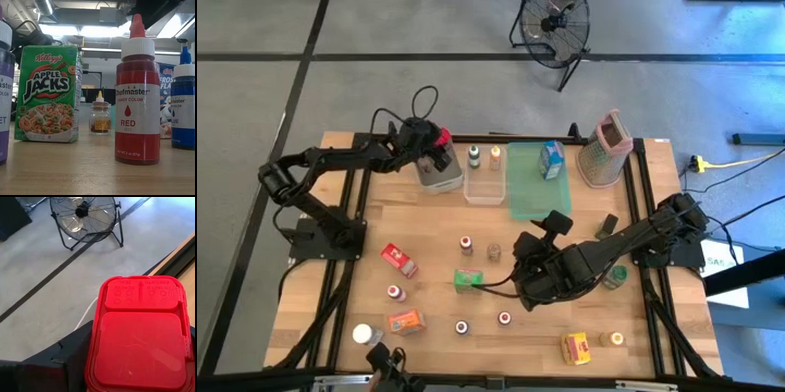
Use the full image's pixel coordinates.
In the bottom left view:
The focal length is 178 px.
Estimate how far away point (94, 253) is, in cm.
158.7
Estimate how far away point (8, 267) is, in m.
1.817
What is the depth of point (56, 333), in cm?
124.2
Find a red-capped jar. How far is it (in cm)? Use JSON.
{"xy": [139, 336], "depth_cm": 8.1}
